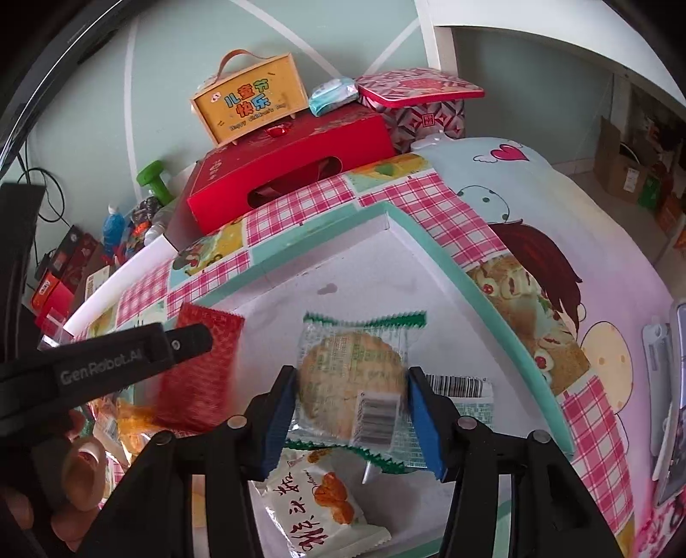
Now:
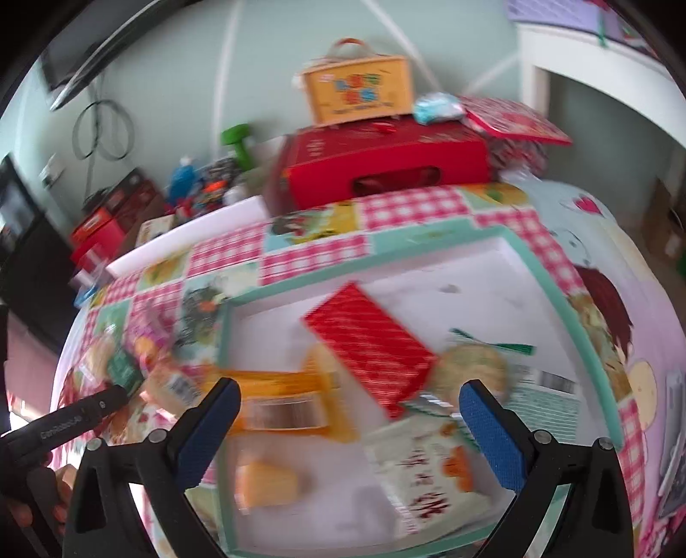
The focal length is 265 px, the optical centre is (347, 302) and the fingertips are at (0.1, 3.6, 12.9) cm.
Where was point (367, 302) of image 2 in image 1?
[240, 324]
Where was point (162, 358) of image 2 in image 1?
[102, 406]
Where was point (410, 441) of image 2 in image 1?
[286, 465]
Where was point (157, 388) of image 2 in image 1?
[101, 433]
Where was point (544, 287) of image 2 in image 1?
[438, 262]
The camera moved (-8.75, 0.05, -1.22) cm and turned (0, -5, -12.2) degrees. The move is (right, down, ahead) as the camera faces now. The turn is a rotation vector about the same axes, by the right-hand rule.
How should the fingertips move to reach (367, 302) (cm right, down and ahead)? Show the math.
Same point in image 1: (240, 324)
Lens distortion: small
Corrected for the turn = (240, 324) rotated by (0, 5, 12.2) degrees = (264, 303)
Disparity in x = 264 − 367 = -103 px
Pixels from centre = 264 − 347 = -83 px
Depth = (focal length × move right − pixels from centre × move ahead) / disparity = (265 × (-8.75) − (-83) × (-1.22)) / (-103) = (-2318.75 − 101.26) / (-103) = -2420.01 / (-103) = 23.5 cm
Right of the camera = (x − centre x) × depth / focal length = (367 − 347) × 23.5 / 265 = 1.8 cm
Down from the camera = (y − centre y) × depth / focal length = (302 − 302) × 23.5 / 265 = 0.0 cm
From the fingertips = (right, down, depth) − fingertips = (1.8, 0.0, 23.5) − (0.1, 3.6, 12.9) = (1.7, -3.6, 10.6) cm
If I closed now, would that point be between the fingertips? no
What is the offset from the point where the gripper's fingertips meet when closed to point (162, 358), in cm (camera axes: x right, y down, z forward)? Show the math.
Same point in image 1: (102, 406)
Lens distortion: too large to triangulate
Depth ≈ 21.8 cm
Right of the camera ≈ -18.9 cm
Down from the camera ≈ 5.7 cm
From the fingertips = (right, down, depth) − fingertips = (-18.9, 5.7, 21.8) − (0.1, 3.6, 12.9) = (-19.0, 2.1, 8.9) cm
If I closed now, would that point be between the fingertips? no
